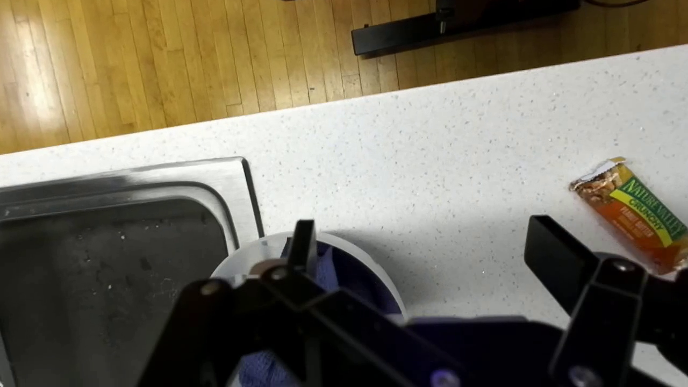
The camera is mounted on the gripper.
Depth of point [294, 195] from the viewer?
Estimated at 42.2 centimeters.
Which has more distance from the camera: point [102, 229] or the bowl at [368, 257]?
It's point [102, 229].
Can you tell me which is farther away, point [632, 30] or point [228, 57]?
Point [228, 57] is the farther one.
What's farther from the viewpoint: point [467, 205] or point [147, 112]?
I'd go with point [147, 112].
